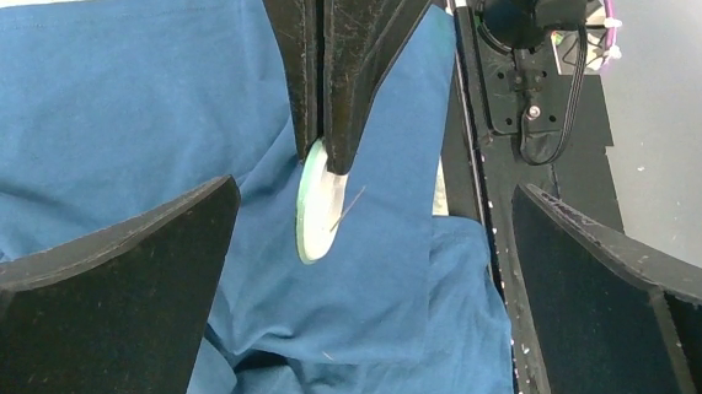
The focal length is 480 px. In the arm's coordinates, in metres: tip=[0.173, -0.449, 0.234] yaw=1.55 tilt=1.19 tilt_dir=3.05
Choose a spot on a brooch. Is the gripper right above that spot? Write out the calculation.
Brooch: at (317, 206)
Spot straight below the gripper: (335, 242)
Gap right in the image ≈ -0.017 m
Gap up in the image ≈ -0.005 m, ignoring height (the point only appears above the landing spot because of the viewpoint)
Image right, in the arm's axes = (cos(yaw), sin(yaw)) = (cos(1.55), sin(1.55)) = (0.021, 1.000)
Image up, in the arm's axes = (-sin(yaw), cos(yaw)) = (-1.000, 0.021)
Move = gap right × image right + gap up × image up = -0.017 × (0.021, 1.000) + (-0.005) × (-1.000, 0.021) = (0.005, -0.017) m
New position = tip + move = (0.173, -0.449) + (0.005, -0.017) = (0.178, -0.466) m
Length of the move = √(0.005² + (-0.017)²) = 0.018 m
Lined up (within 0.02 m)? 0.018 < 0.02, so yes
